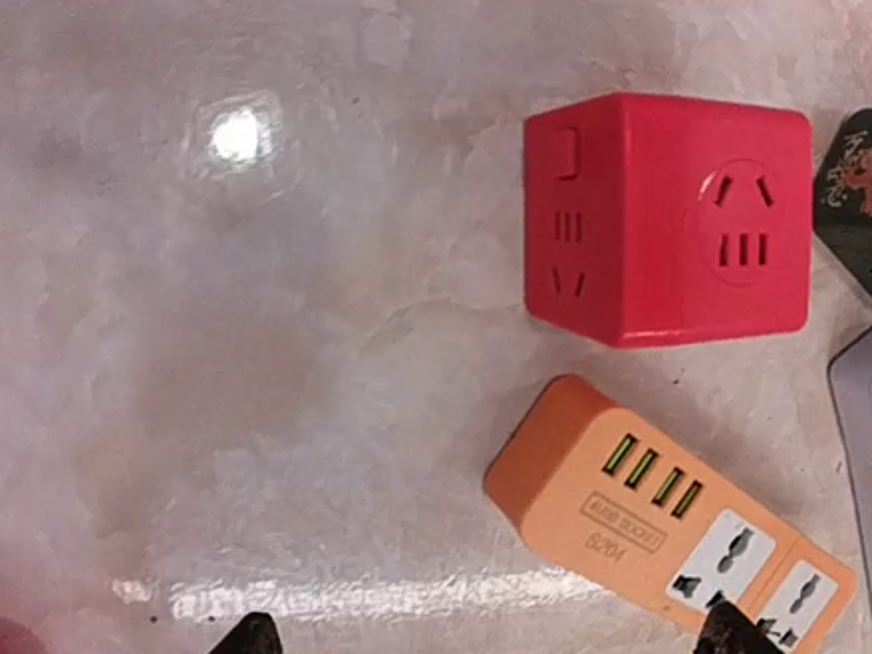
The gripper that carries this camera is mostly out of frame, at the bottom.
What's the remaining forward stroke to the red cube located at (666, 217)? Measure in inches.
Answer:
3.3 in
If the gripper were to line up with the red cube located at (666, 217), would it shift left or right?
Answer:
right
